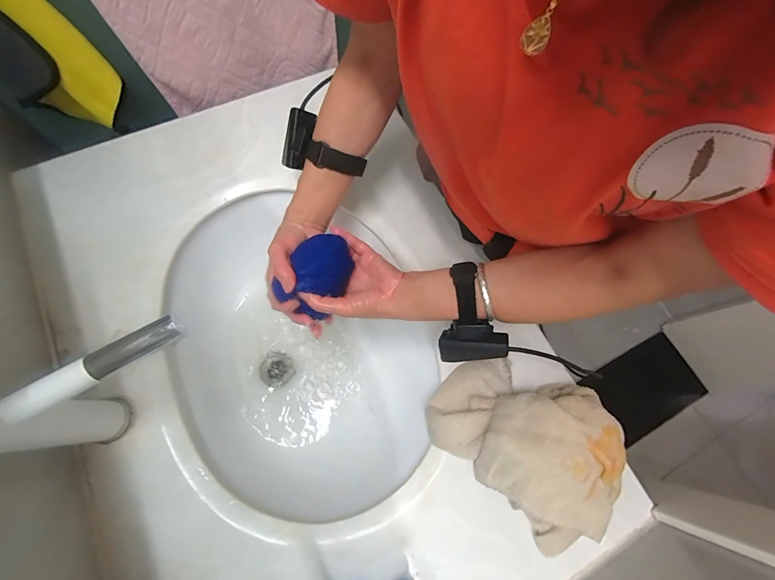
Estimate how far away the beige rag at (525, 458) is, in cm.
38.8
